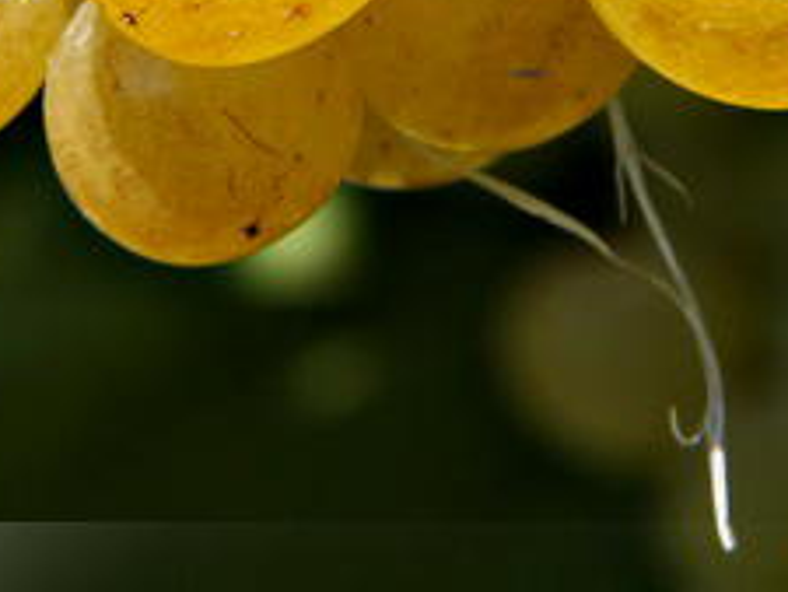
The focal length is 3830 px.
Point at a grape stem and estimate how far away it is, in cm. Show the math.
Pixel: (660, 281)
Edge pixels: (611, 106), (733, 551)
Size in pixels = √((733 - 611)² + (551 - 106)²) = 461 px
Physical size ≈ 2.5 cm
Distance = focal length × physical size / size in pixels = 3830 × 2.5 / 461 = 20.8 cm
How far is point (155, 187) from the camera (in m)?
0.202
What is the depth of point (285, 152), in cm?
20.2
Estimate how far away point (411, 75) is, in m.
0.205
